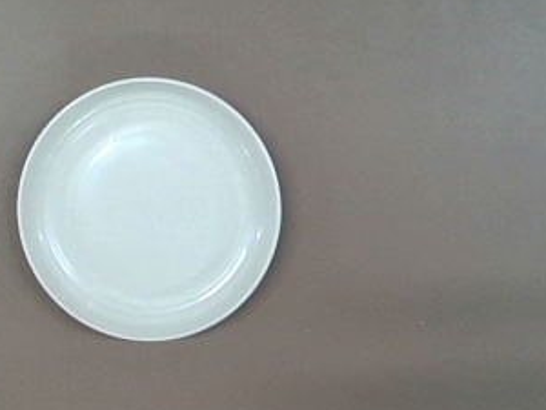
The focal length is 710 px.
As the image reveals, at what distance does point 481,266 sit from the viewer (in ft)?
1.919

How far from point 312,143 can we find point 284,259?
0.093 metres

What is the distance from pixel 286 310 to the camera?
1.864ft

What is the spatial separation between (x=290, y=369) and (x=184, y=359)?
0.284 feet

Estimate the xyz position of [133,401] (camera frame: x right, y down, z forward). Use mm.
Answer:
(-114, 161, 558)

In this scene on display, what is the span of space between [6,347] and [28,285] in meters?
0.055

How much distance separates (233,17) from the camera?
54.5cm

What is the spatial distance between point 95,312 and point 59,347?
0.049 m

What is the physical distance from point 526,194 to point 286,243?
7.59 inches

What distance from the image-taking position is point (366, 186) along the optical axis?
1.865 feet

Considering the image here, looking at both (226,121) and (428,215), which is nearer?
(226,121)

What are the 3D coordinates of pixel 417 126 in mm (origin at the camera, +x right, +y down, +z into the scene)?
(110, -59, 570)

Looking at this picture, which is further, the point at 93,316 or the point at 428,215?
the point at 428,215

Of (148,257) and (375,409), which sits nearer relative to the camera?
(148,257)

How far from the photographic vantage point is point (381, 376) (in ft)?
1.909

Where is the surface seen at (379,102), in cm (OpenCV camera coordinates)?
(8.0, -7.7, 56.5)

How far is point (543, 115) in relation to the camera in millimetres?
582

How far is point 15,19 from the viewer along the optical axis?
1.719ft

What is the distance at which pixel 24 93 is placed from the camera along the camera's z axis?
529mm

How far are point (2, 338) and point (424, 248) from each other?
1.137 ft

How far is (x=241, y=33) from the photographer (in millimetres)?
547
